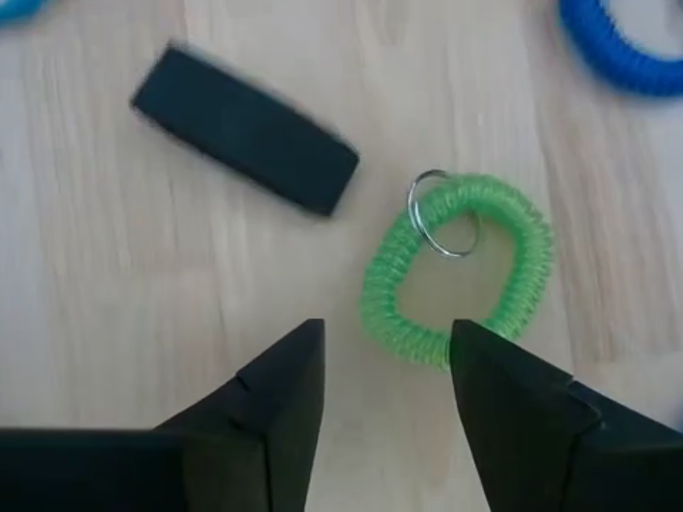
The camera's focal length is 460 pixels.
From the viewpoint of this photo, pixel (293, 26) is 5.1 in away.
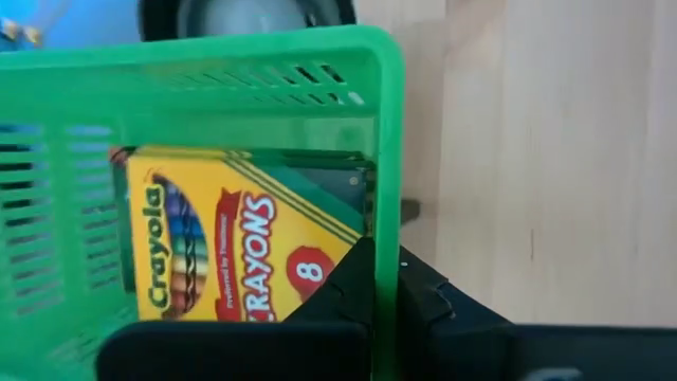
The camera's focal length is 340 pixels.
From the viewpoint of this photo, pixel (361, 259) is 3.4 in away.
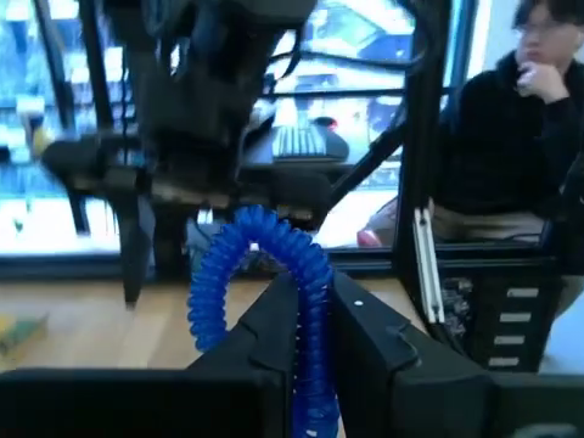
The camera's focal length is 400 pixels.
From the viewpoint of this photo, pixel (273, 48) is 9.5 in away.
